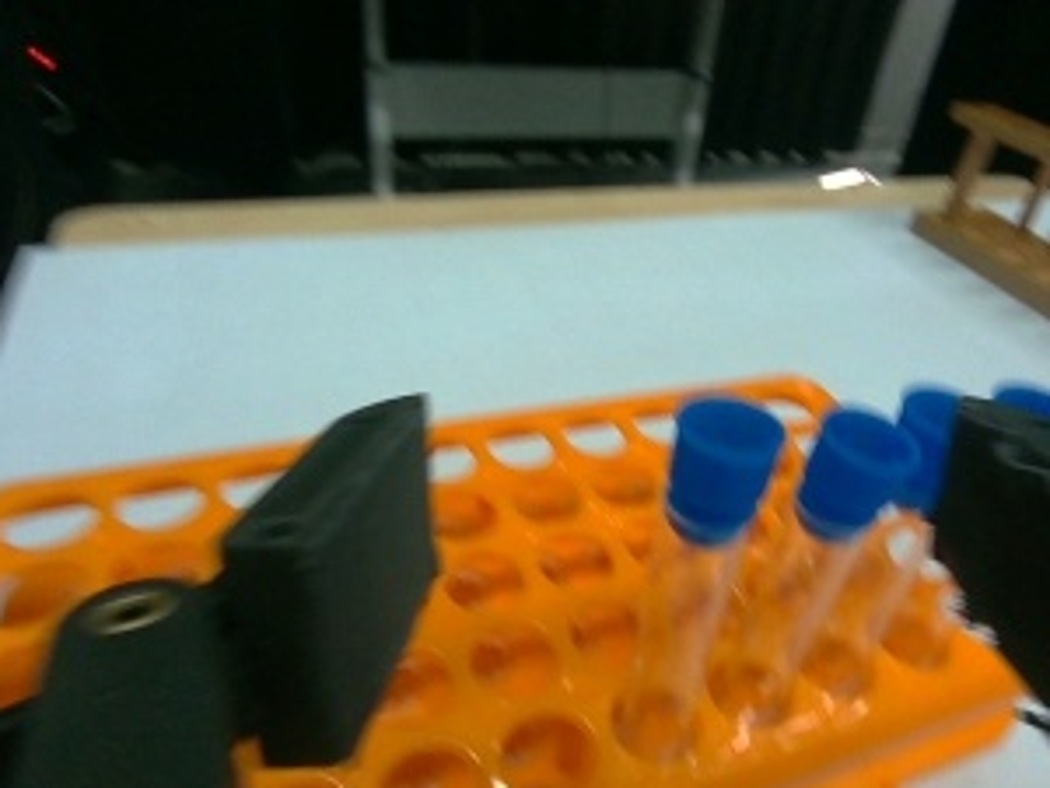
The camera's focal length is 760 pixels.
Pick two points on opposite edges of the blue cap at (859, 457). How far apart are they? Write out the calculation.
Actual size ≈ 2.1 cm
Edges: (810, 524), (887, 420)
Apparent size = √((887 − 810)² + (524 − 420)²) = 129 px
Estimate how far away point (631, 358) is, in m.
0.352
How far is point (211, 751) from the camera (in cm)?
5.1
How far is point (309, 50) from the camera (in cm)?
190.7
